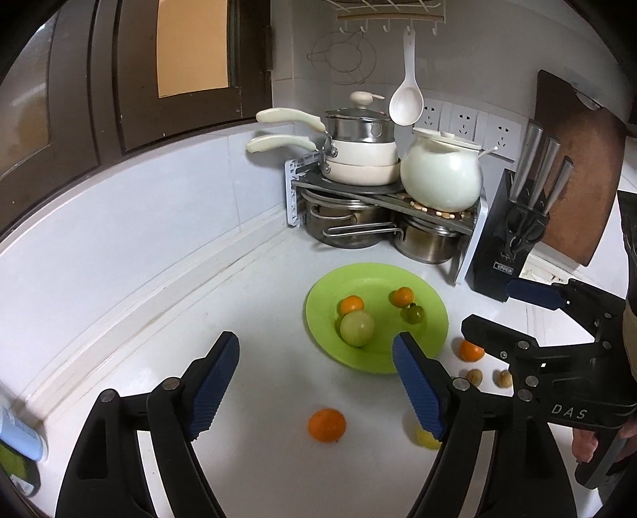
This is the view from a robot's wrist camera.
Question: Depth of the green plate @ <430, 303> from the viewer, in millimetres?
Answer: 369 mm.

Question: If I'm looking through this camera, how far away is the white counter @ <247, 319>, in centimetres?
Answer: 36.6 cm.

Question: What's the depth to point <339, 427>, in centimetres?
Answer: 21.3 cm.

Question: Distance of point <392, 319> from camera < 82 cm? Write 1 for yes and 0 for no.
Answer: 1

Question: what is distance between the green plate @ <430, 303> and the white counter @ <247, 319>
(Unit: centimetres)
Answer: 29.5 cm.

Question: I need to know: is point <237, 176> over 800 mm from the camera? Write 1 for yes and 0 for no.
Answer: 0

